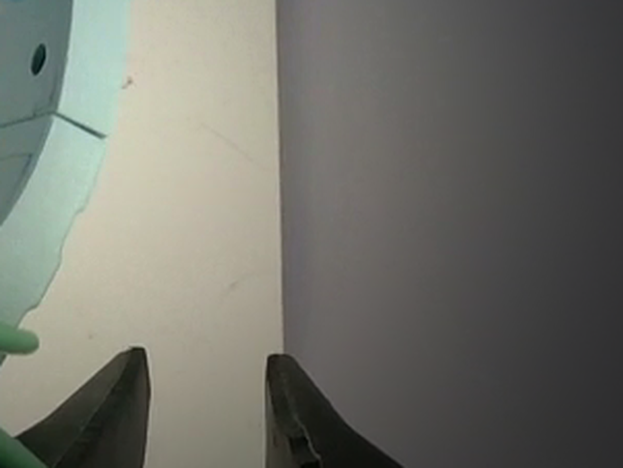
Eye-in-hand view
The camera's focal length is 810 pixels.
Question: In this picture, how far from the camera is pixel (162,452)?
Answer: roughly 51.9 cm

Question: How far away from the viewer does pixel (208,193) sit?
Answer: roughly 55.1 cm

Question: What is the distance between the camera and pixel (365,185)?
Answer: roughly 61.6 cm

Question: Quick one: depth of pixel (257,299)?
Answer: roughly 60.9 cm

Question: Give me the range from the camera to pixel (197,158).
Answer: roughly 53.8 cm

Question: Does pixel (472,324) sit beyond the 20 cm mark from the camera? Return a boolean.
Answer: true

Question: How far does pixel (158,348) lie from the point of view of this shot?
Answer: roughly 51.1 cm

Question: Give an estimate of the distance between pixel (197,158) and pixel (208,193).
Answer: roughly 2.7 cm

